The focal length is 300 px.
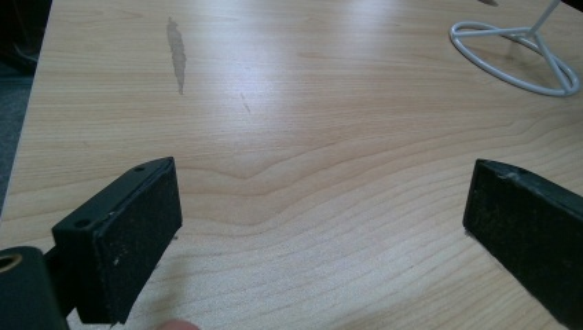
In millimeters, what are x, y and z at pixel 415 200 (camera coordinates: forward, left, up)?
(155, -65, -18)

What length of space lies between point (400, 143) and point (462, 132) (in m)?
0.06

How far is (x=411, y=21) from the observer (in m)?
0.33

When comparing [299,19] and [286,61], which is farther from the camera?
[299,19]

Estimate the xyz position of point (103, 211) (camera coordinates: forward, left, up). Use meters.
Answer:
(0.063, 0.040, -0.010)

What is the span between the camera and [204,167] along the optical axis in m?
0.14

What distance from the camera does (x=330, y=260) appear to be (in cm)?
12.4

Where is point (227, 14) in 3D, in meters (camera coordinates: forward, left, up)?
(0.244, 0.053, 0.124)

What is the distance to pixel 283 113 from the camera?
0.584 feet

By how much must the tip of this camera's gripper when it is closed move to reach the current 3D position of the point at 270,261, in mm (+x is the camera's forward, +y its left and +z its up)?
(6, 18, -36)

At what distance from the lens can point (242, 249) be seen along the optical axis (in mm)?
119

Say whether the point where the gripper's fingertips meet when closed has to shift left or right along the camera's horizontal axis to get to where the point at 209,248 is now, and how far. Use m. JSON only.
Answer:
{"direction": "left", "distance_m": 0.042}

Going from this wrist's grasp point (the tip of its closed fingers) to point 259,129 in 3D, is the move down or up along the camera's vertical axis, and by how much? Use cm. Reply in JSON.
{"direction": "up", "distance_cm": 2.1}

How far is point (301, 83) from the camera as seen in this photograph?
203 millimetres

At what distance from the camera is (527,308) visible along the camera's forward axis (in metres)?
0.13

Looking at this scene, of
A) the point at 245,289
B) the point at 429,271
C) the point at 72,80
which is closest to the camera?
the point at 245,289

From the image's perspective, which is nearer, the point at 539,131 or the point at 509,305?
the point at 509,305

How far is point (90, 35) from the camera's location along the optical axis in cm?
18.8

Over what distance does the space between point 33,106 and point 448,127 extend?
0.24 meters

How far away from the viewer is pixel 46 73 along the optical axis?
0.16 meters

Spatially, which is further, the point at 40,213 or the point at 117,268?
the point at 40,213

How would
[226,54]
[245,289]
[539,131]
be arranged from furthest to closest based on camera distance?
[539,131], [226,54], [245,289]

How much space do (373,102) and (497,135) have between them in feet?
0.31

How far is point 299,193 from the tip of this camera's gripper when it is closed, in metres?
0.03

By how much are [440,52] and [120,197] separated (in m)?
0.31

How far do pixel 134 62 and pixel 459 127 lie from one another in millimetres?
219

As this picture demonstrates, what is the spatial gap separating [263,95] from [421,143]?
0.340ft
